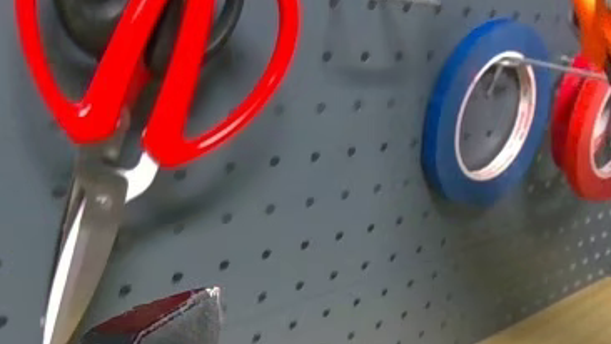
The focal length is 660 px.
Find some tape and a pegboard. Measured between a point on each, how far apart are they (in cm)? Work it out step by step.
Tape: at (493, 42), depth ≈ 37.0 cm
Pegboard: at (359, 279), depth ≈ 40.1 cm
Difference in the image plane ≈ 15.5 cm
Depth difference = 40.1 − 37.0 = 3.1 cm
Straight-line distance = √(difference in the image plane² + depth difference²) = √(15.5² + 3.1²) = 15.8 cm
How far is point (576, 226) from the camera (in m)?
0.599
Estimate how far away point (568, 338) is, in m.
0.565
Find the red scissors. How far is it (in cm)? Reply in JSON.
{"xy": [159, 29], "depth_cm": 20.8}
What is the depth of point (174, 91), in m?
0.212
